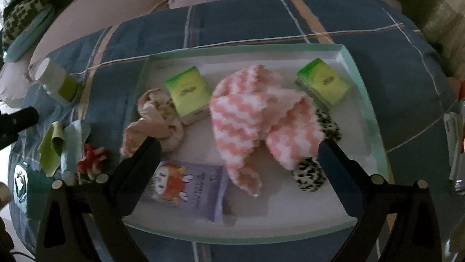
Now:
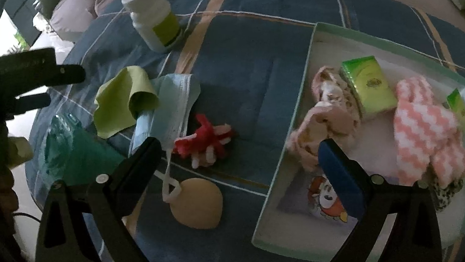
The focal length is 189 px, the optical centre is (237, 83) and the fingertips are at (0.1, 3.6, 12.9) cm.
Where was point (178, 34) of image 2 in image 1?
[76, 90]
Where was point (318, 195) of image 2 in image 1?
[153, 185]
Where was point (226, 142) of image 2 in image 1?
[103, 159]
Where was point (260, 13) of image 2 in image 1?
[122, 58]
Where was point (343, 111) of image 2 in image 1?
[152, 122]
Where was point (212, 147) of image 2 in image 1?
[94, 163]
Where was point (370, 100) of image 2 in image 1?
[182, 107]
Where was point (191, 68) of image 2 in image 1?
[85, 114]
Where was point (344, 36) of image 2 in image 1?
[176, 57]
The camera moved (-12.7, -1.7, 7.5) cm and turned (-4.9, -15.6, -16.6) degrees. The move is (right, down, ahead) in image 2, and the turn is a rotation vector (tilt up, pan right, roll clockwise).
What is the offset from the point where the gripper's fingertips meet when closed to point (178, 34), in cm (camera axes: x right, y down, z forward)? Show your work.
Match in image 1: (76, 90)
Lens distortion: too large to triangulate
Depth by eye ≈ 25.0 cm
Right of the camera ≈ -8.3 cm
Down from the camera ≈ -6.9 cm
From the fingertips = (right, down, depth) − fingertips = (-8.3, -6.9, 25.0) − (0.1, 3.6, 12.9) = (-8.4, -10.5, 12.1) cm
Is that point where the fingertips would close? no
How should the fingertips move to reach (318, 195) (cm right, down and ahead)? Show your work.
Match in image 1: (153, 185)
Lens distortion: too large to triangulate
Depth by eye ≈ 11.9 cm
Right of the camera ≈ 6.3 cm
Down from the camera ≈ 8.7 cm
From the fingertips = (right, down, depth) − fingertips = (6.3, 8.7, 11.9) − (0.1, 3.6, 12.9) = (6.2, 5.1, -1.0) cm
Is that point where the fingertips would close? no
